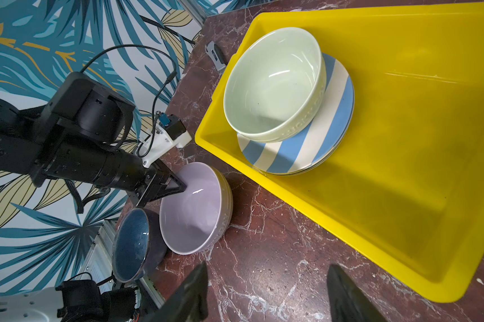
- sideways and vertical correction to aim the gripper at the pale green bowl at (272, 84)?
A. 2 centimeters to the right, 6 centimeters down B. 2 centimeters to the right, 6 centimeters up
- B
- Project the fingertip-to-pale green bowl at (272, 84) vector onto the approach axis: how long is it?
A. 29 centimeters B. 136 centimeters C. 13 centimeters D. 63 centimeters
- A
- Side offset from my fingertips to the yellow plastic bin at (410, 146)?
A. 20 centimeters to the right B. 20 centimeters to the left
- A
- How far to the side of the end effector does the lilac bowl at (190, 210) lie?
A. 16 centimeters to the left B. 16 centimeters to the right
- A
- How far in front of the tool tip does the blue-and-cream striped plate at (292, 152) sit along the approach axis, ignoring sideways offset?
A. 6 centimeters B. 11 centimeters C. 21 centimeters D. 3 centimeters
- C
- need to line the fingers up with the blue-and-cream striped plate at (292, 152), which way, left or right?
A. left B. right
- B
- Tell me whether the jaws would still fall short of the lilac bowl at (190, 210) once pushed 60 centimeters along their axis.
A. No B. Yes
- A
